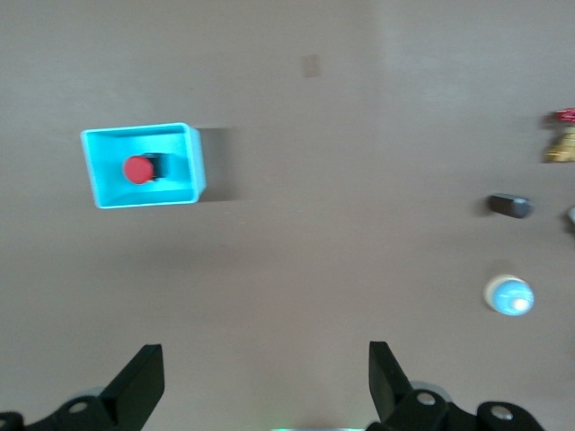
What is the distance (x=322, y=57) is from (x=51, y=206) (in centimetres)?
48.6

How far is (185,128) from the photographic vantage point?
0.458 metres

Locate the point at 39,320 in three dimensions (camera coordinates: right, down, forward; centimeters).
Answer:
(-44.8, 18.0, 61.5)

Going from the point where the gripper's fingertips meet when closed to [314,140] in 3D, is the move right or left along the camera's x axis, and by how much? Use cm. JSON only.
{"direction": "right", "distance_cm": 4.6}

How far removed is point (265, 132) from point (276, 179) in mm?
72

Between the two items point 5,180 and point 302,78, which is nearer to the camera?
point 302,78

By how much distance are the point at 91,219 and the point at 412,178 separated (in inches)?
20.38

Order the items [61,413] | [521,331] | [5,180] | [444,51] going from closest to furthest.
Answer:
[61,413] < [444,51] < [5,180] < [521,331]

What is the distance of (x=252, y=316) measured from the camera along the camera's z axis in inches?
23.68

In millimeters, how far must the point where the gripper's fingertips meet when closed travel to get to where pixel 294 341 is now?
473

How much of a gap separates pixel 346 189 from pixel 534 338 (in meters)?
0.423

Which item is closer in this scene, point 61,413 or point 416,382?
point 61,413

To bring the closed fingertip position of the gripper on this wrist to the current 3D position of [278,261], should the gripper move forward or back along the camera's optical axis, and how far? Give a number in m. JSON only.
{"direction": "forward", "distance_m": 0.410}

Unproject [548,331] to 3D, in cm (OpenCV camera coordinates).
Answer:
(44.4, 19.3, 59.3)

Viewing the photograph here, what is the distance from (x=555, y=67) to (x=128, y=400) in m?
0.629

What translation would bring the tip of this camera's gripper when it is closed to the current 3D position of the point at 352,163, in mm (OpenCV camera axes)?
(105, -147, 365)

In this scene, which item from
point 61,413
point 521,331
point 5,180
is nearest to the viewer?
point 61,413

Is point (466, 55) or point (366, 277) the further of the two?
point (366, 277)

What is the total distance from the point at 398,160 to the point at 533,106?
8.06 inches

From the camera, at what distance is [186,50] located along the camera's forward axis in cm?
49.5

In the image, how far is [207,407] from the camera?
654mm

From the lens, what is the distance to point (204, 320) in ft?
1.987

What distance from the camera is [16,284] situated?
598 mm

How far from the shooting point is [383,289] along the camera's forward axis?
0.582 m

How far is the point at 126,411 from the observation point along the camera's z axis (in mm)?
117

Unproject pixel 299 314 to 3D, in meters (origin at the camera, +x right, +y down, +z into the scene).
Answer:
(0.016, 0.164, 0.598)

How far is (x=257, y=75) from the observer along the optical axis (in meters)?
0.501
